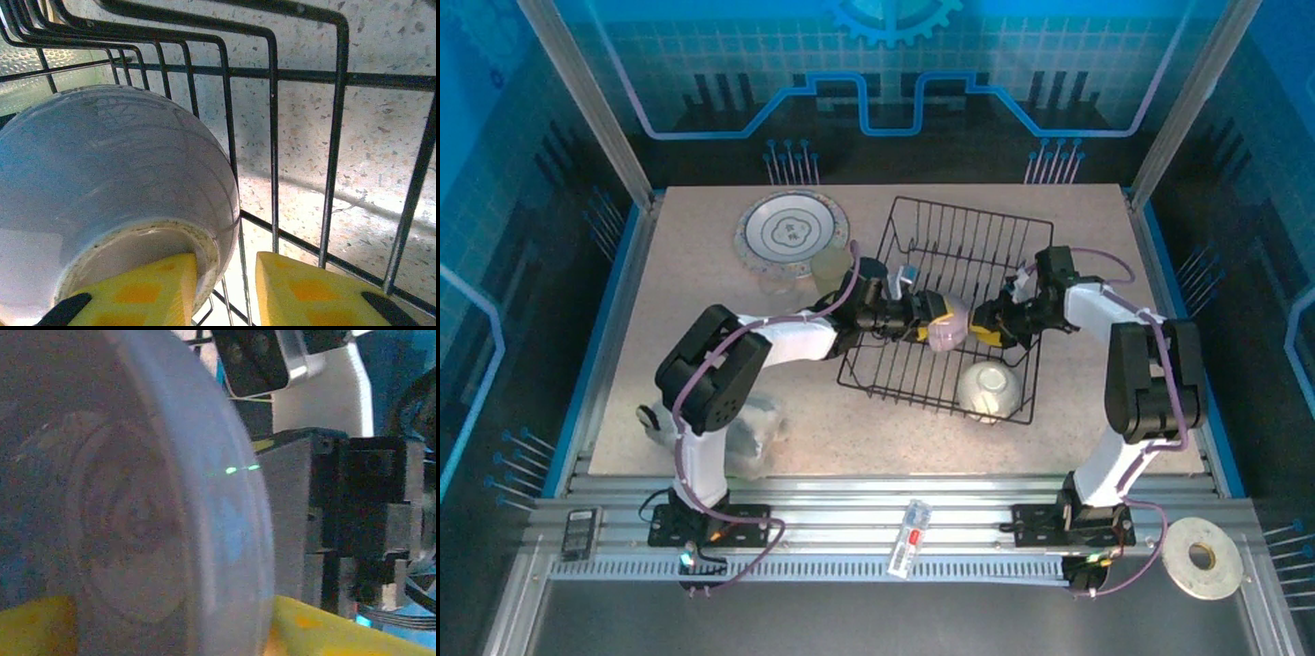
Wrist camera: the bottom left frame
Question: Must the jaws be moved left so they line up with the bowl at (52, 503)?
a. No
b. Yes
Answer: b

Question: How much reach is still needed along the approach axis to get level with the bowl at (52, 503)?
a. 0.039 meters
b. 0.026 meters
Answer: a

